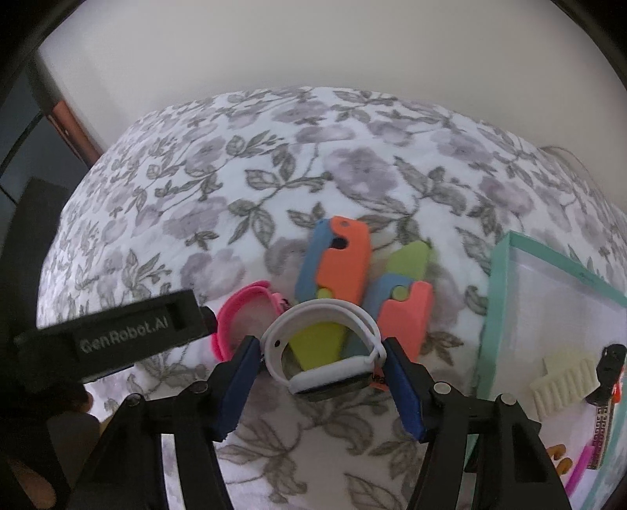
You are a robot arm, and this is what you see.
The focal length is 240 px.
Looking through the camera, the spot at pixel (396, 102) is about 0.255 meters away.
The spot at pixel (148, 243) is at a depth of 0.211 meters.
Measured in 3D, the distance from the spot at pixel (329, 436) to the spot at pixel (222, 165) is 0.279 meters.
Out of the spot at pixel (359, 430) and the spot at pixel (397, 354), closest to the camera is the spot at pixel (397, 354).
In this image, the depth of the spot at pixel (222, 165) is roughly 0.241 meters.
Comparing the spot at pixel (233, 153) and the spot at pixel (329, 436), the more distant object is the spot at pixel (233, 153).
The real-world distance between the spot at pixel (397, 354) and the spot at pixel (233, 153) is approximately 0.271 meters.
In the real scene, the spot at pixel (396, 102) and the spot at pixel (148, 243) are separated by 0.356 meters, point to point.
